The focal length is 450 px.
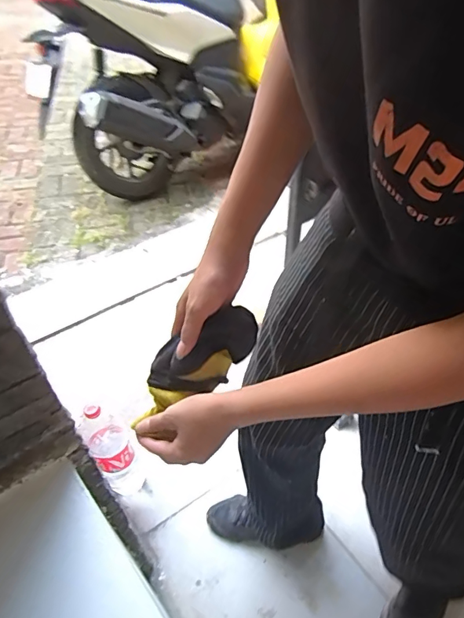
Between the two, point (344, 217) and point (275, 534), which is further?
point (275, 534)

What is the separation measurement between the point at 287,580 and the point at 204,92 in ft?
6.779

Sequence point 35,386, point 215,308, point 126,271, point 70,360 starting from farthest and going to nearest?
1. point 126,271
2. point 70,360
3. point 215,308
4. point 35,386

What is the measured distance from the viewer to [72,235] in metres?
2.259

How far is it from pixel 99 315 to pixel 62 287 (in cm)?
29.0

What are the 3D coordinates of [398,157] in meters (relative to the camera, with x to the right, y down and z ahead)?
(0.079, -0.070, 0.219)

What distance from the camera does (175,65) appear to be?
229.3cm

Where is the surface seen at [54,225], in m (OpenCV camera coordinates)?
(-0.842, -0.383, 2.321)

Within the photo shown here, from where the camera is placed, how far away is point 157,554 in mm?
971

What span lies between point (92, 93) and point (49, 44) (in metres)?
0.209

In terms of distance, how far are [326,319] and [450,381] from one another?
0.215m

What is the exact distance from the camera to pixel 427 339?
340 millimetres

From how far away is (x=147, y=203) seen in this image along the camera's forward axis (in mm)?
2394

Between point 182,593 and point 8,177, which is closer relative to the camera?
point 182,593

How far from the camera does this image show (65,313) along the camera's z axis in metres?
1.832

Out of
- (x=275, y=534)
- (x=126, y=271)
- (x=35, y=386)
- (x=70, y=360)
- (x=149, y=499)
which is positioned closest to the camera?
(x=35, y=386)

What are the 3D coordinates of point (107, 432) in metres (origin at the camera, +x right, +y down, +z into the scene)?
(-0.270, 0.275, 0.988)

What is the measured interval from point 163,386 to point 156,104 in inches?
76.10

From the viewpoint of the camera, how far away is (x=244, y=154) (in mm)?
444

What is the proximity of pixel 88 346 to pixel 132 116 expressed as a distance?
1.044 metres

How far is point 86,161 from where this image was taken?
2.260 m

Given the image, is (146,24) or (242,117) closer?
(146,24)

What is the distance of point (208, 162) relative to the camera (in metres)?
2.726
